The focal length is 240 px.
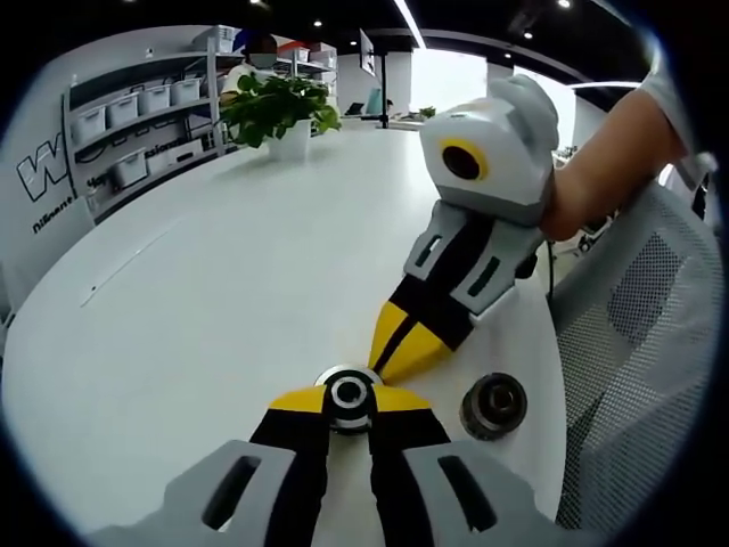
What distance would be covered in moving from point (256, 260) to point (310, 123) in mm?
613

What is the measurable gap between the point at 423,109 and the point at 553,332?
13.876 ft

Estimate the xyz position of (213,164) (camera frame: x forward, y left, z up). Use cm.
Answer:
(80.6, 61.8, 47.6)

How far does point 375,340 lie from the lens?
0.486ft

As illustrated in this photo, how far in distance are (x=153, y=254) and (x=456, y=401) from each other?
0.43m

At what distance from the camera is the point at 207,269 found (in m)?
0.24

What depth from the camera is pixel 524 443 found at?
10.0 cm

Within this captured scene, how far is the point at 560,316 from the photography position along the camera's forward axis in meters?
0.19

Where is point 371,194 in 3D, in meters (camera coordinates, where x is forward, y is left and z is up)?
(0.403, -0.022, 0.144)

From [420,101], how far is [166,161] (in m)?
4.85

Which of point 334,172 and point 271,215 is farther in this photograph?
point 334,172

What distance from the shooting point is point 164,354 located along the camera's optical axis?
0.15 m

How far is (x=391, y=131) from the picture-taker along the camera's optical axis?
134.7cm

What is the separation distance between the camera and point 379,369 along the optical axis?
141 millimetres

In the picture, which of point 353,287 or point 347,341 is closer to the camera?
point 347,341

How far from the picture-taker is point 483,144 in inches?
3.63

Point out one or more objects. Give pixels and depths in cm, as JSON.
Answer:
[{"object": "wheel", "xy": [347, 394], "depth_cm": 12.6}]

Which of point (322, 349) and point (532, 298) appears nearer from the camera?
point (322, 349)
